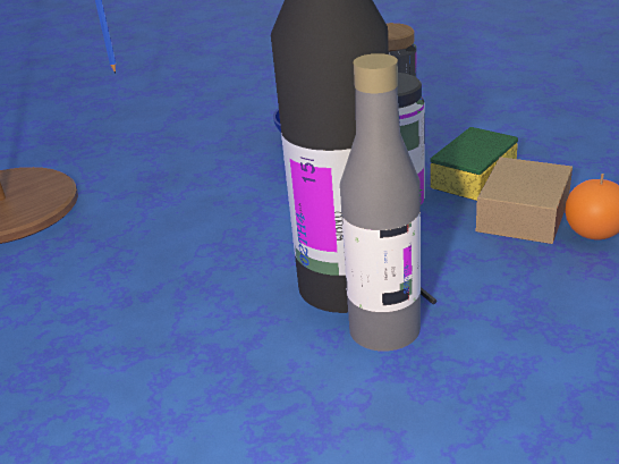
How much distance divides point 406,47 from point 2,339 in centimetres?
50.4

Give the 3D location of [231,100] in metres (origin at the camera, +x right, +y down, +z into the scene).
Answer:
(-0.108, -0.184, 1.112)

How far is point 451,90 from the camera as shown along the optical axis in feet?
3.567

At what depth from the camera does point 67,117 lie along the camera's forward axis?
1.102 metres

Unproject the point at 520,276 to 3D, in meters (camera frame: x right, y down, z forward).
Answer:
(0.193, 0.040, 0.698)

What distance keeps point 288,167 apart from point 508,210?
0.779ft

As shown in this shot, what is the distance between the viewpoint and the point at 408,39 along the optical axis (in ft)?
2.812

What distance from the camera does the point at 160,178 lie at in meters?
0.922

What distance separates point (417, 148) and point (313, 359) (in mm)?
258

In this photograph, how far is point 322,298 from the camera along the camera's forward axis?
673 millimetres

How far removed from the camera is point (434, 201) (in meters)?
0.827

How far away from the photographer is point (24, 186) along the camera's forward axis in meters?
0.899

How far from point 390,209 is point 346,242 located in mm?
53

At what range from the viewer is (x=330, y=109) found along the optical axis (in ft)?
1.891

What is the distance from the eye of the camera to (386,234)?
568 millimetres

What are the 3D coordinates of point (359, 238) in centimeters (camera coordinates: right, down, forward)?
(3.8, 0.5, 57.7)

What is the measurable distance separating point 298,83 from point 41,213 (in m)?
0.393
